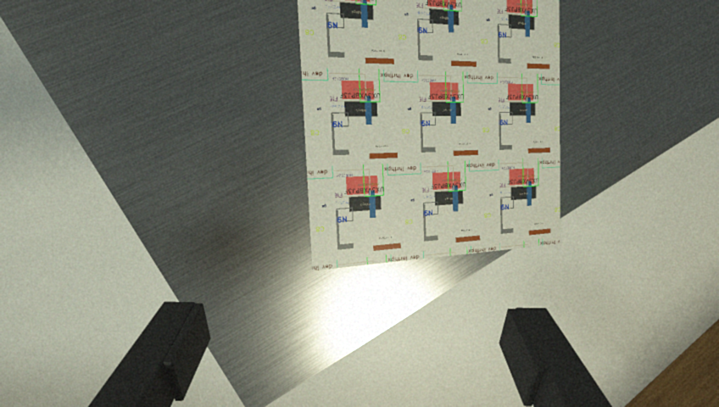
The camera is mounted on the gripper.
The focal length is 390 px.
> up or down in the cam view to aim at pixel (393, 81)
Up.
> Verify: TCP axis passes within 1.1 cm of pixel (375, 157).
Nope.
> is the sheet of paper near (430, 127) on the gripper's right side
Yep.
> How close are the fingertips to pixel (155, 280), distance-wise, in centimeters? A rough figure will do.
19 cm.
